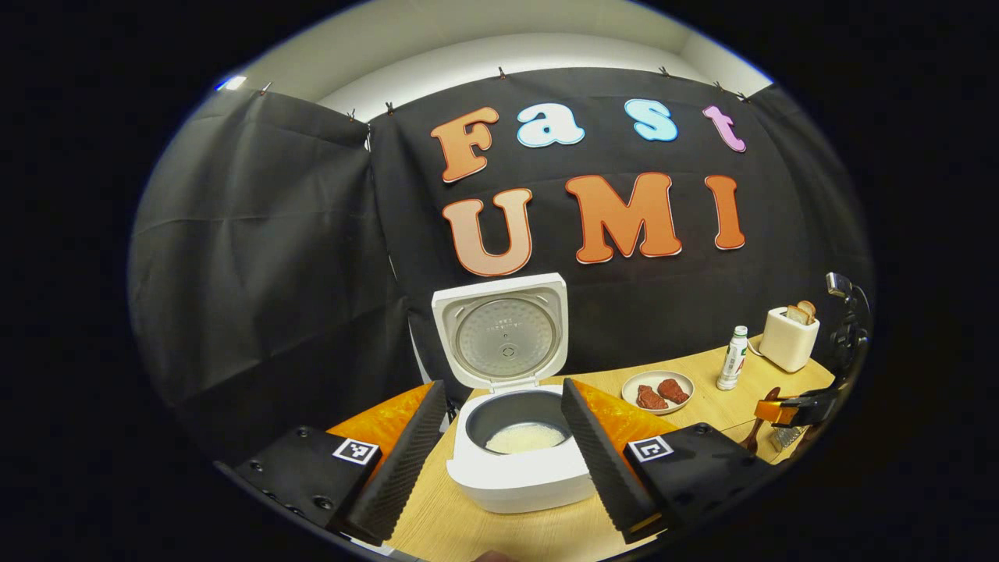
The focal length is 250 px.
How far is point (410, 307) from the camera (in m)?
1.009
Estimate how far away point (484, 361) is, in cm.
47.6
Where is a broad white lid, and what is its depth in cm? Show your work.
Pixel: (501, 318)
Opposite edges: (441, 340), (566, 325)
Size in the image = √((566 − 441)² + (340 − 325)²) = 126 px
Physical size ≈ 23.4 cm
Depth = focal length × physical size ÷ size in the image = 250 × 23.4 ÷ 126 = 46.4 cm
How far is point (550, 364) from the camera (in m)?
0.479
